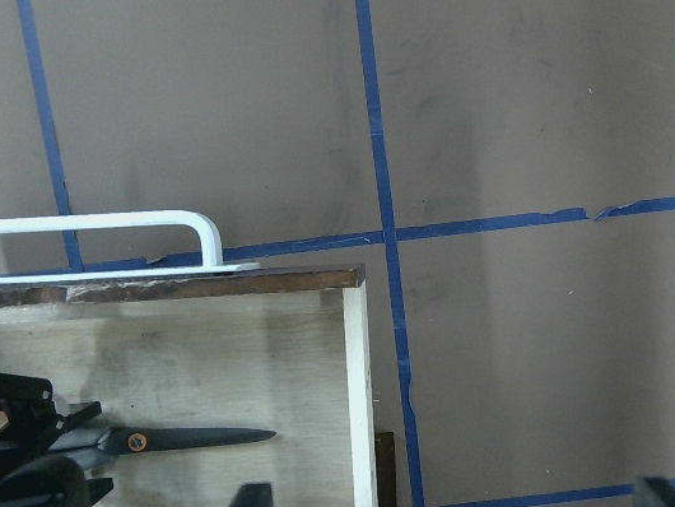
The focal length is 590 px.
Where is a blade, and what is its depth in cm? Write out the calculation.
Pixel: (124, 441)
Edges: (101, 441), (257, 441)
Span in the image = 257 - 101 = 156 px
Real span ≈ 9.1 cm
Distance = focal length · real span / span in the image = 590 · 9.1 / 156 = 34.4 cm
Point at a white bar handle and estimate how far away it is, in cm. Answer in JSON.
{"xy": [200, 223], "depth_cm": 30.8}
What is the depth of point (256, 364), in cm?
34.8
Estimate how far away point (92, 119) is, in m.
0.436
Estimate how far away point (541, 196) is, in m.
0.456
